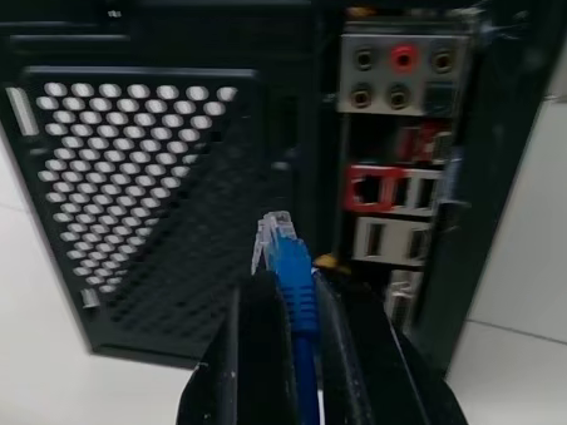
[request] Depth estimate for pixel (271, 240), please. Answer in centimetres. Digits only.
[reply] 10.9
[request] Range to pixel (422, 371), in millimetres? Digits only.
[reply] 67
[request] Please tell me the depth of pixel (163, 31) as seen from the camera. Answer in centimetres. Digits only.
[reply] 15.5
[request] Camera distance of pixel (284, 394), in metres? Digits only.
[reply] 0.061
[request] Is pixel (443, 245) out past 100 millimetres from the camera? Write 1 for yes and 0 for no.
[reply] 1
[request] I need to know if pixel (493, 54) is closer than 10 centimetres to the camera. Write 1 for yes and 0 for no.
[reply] 0
